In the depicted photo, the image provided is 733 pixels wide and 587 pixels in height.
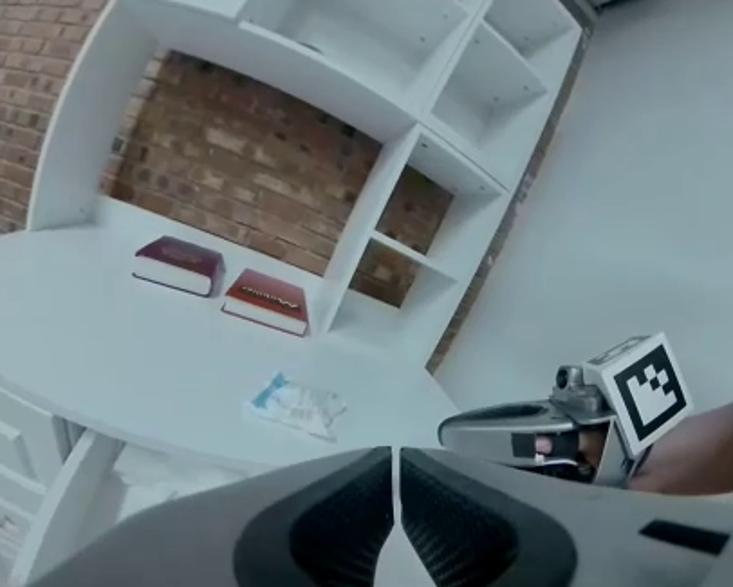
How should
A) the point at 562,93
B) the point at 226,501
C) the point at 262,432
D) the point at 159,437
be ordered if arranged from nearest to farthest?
1. the point at 226,501
2. the point at 159,437
3. the point at 262,432
4. the point at 562,93

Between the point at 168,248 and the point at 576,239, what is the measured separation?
44.11 inches

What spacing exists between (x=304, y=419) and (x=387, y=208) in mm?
720

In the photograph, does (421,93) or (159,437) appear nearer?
(159,437)

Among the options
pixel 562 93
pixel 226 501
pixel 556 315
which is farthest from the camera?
pixel 562 93

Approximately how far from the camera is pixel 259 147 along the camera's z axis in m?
0.72

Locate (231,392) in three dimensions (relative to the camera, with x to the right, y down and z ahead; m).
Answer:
(-0.167, 0.119, 0.308)

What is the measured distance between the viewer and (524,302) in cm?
83.2

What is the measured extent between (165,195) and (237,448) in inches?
30.42

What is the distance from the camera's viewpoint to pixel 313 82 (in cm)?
53.2

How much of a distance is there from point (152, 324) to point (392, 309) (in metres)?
0.65

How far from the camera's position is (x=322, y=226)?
2.722 feet

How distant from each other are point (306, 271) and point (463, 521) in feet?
2.52

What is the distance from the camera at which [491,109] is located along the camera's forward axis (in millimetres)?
755

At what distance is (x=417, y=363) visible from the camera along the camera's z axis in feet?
2.25

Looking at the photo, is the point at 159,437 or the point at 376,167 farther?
the point at 376,167

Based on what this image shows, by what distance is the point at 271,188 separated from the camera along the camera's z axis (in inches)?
29.99

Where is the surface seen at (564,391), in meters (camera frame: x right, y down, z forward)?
(0.170, 0.083, 0.191)

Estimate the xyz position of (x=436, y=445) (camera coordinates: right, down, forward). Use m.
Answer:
(0.104, 0.234, 0.372)

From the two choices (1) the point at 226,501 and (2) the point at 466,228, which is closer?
(1) the point at 226,501

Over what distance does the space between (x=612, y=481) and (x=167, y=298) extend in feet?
2.07

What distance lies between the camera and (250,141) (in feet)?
2.32

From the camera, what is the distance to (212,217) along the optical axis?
74.1cm
